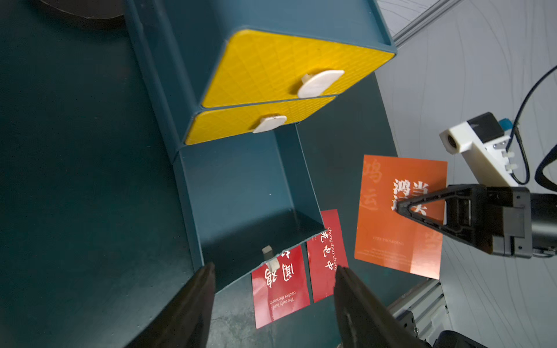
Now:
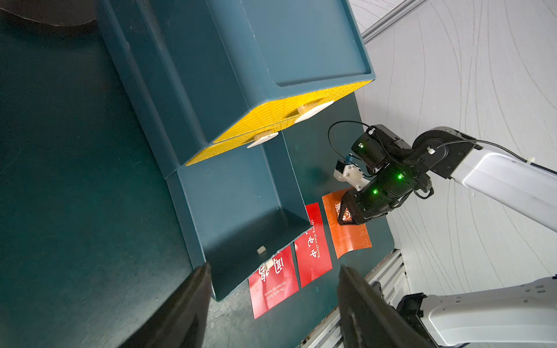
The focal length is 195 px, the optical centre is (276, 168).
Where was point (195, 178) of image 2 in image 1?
[200, 166]
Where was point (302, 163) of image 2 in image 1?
[319, 166]
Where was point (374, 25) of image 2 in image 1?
[405, 28]
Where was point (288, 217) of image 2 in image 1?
[301, 219]
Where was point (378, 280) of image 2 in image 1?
[410, 309]
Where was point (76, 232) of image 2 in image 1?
[81, 207]
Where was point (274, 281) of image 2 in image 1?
[282, 289]
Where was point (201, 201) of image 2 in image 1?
[207, 191]
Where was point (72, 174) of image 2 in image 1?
[86, 152]
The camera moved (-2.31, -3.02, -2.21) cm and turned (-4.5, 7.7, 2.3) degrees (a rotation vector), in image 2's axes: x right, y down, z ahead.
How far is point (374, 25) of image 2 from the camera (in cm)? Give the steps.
Same point in image 1: (405, 28)
Lens distortion: small, but non-square pixels can throw off triangulation
Depth by eye ≈ 65.5 cm
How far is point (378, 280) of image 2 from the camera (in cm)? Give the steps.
Same point in image 1: (410, 309)
Lens distortion: small, but non-square pixels can throw off triangulation
Depth by eye ≈ 55.8 cm
